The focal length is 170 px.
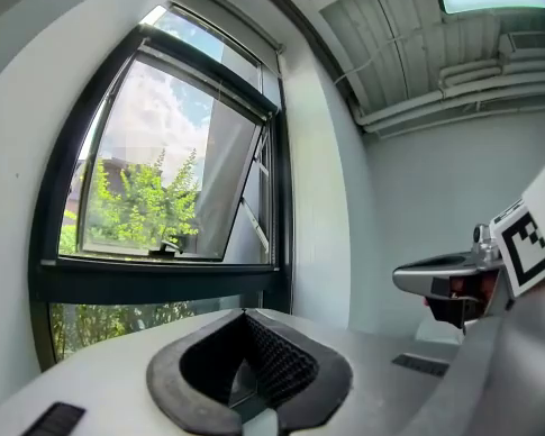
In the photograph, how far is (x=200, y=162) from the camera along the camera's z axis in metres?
0.699

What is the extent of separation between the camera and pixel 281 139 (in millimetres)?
801

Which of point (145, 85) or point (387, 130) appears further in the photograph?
point (387, 130)

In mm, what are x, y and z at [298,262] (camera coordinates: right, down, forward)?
(106, 178, 679)

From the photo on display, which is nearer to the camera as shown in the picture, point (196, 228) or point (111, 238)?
point (111, 238)

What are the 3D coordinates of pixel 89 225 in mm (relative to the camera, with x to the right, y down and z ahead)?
(-651, 19, 406)

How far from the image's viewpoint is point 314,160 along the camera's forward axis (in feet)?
2.330

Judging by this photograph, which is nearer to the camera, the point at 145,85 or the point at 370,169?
the point at 145,85

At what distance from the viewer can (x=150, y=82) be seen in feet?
1.506

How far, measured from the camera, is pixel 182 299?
0.367m

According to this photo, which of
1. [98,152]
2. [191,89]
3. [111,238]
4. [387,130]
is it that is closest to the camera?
[98,152]

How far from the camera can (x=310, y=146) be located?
2.398ft

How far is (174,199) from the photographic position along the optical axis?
64.3 centimetres

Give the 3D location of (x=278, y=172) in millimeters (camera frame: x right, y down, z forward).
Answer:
(27, -203, 758)

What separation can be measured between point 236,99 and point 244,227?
0.619 metres

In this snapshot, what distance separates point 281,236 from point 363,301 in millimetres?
493

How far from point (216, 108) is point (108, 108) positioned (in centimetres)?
45.7

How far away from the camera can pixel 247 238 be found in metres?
0.811

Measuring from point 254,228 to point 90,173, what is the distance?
698 millimetres

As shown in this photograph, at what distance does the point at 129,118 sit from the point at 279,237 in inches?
29.33

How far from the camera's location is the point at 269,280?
2.072 feet

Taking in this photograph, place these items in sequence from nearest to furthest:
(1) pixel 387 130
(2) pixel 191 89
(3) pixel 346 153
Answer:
(2) pixel 191 89 → (3) pixel 346 153 → (1) pixel 387 130

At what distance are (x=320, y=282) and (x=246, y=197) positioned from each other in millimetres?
532
